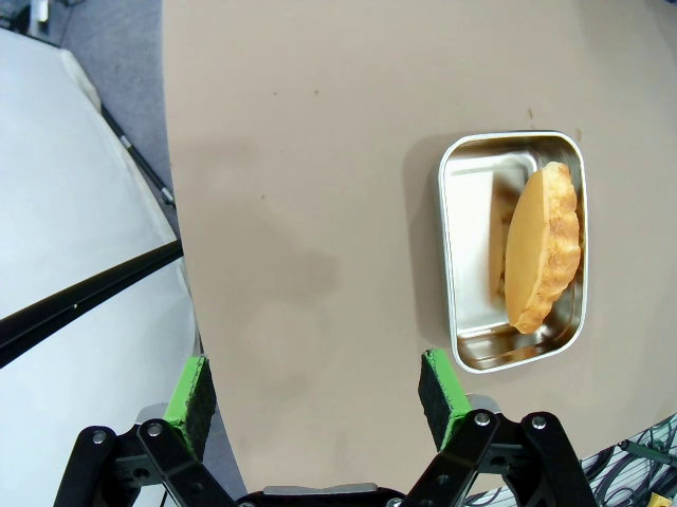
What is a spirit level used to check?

It is used to check whether a surface is level or plumb.

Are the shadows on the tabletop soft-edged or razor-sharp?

Soft-edged

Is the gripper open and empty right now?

Yes, it is open and empty.

please estimate depth for the open rectangular stainless-steel tin at (x=513, y=250)

0.296 m

In this image, is the golden-brown ridged croissant at (x=542, y=246) over 0.4 m away from the camera? Write 1 for yes and 0 for no.

0

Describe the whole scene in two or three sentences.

A metal tray holding a golden-brown, bread-like item sits on a plain tan surface. Two black gripper fingers with green pads reach in from the bottom of the view. White material and a grey floor show on the left, and some cables are visible in the bottom right corner.

